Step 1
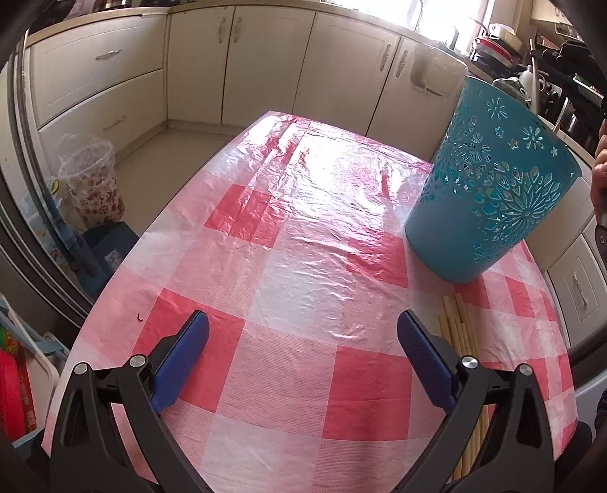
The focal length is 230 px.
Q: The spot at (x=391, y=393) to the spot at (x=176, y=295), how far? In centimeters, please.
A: 14.0 centimetres
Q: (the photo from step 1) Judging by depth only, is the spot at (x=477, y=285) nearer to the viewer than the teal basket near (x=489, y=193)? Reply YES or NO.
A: NO
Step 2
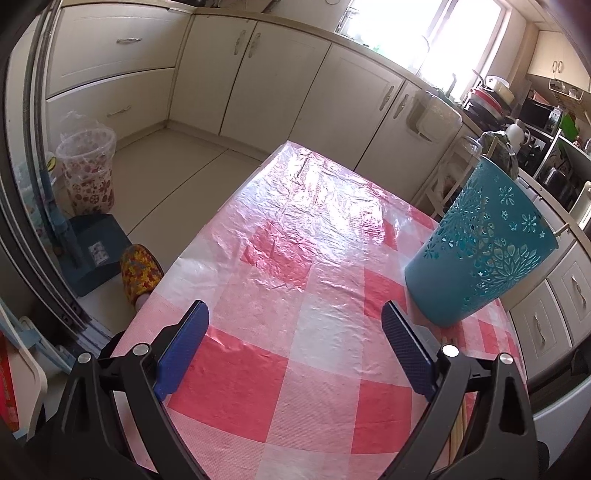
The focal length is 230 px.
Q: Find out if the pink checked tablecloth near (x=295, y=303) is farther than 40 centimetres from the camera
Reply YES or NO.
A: NO
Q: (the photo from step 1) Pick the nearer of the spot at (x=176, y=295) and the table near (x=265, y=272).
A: The spot at (x=176, y=295)
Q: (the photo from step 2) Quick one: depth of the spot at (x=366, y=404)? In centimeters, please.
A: 11.8 centimetres
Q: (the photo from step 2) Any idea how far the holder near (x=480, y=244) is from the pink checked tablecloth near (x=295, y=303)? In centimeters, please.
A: 16.3 centimetres
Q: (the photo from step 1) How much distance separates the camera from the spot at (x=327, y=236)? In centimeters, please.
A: 18.4 centimetres
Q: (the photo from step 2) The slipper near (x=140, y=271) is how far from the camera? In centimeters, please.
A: 43.0 centimetres
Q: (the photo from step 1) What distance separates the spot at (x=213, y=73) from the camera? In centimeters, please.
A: 85.3 centimetres
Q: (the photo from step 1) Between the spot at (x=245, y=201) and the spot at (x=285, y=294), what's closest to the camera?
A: The spot at (x=285, y=294)
